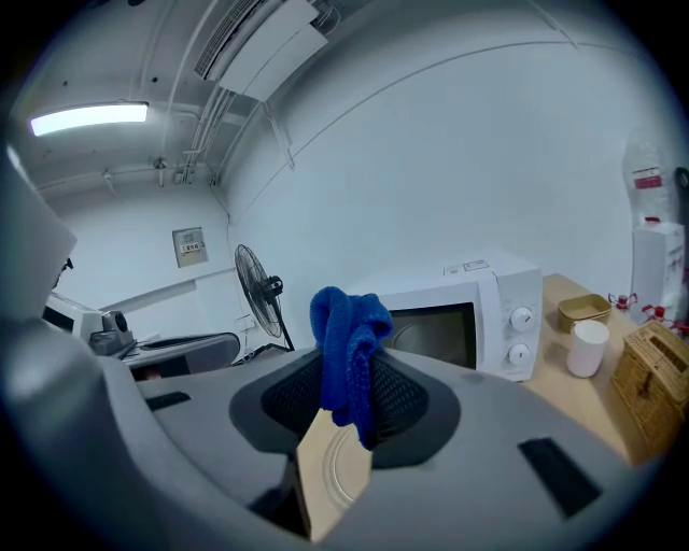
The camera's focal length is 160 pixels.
The distance from the microwave at 474,313 to the spot at pixel 385,418 is 0.27 m.
From the lens, the microwave at 474,313 is about 0.25 m away.
Taking depth into account, the spot at pixel 393,206 and the spot at pixel 318,277 are 0.91 m apart.
The direct distance between the spot at pixel 431,342 and the spot at pixel 240,304 works out to 3.05 m.
With the spot at pixel 385,418 set to zero depth, the spot at pixel 431,342 sits at 0.23 m.
